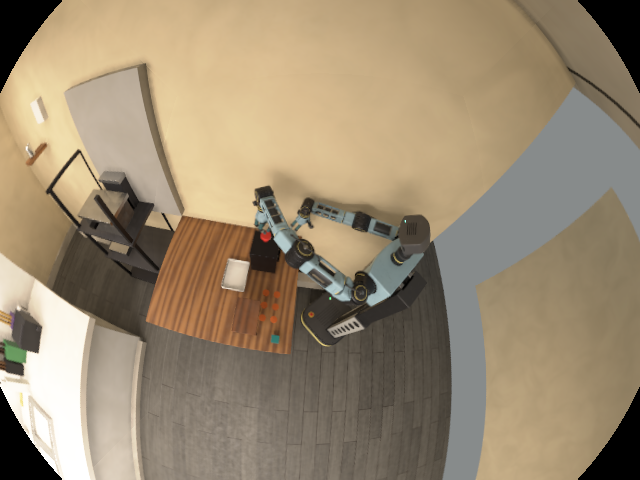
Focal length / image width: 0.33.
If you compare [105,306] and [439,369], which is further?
[439,369]

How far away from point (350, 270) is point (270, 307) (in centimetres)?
99.5

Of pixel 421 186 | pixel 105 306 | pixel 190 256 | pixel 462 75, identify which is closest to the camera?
pixel 462 75

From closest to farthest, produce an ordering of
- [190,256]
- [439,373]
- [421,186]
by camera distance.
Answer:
1. [421,186]
2. [190,256]
3. [439,373]

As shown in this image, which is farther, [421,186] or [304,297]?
[304,297]

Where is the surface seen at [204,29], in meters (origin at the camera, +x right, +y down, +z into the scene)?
(-0.412, -0.751, 0.402)

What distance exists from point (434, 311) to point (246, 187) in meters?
2.62

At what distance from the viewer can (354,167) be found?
0.98m

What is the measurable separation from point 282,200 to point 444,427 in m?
3.15

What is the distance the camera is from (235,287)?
1.23 m

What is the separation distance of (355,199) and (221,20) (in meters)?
1.09

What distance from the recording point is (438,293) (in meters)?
2.57

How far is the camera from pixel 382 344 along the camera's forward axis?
2053 millimetres

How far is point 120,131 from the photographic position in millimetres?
649

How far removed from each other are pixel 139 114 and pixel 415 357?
122.44 inches

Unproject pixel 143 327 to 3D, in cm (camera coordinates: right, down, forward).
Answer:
(-179.5, 89.0, 149.8)

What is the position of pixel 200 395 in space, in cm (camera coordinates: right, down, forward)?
(-110.4, 143.6, 136.6)

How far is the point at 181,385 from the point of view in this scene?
1355 mm

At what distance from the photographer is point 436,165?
2.983 feet

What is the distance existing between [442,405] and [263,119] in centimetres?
324.9

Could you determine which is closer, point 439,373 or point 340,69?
point 340,69

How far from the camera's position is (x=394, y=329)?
2.17 meters

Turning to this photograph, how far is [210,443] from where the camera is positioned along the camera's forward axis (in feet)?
3.67
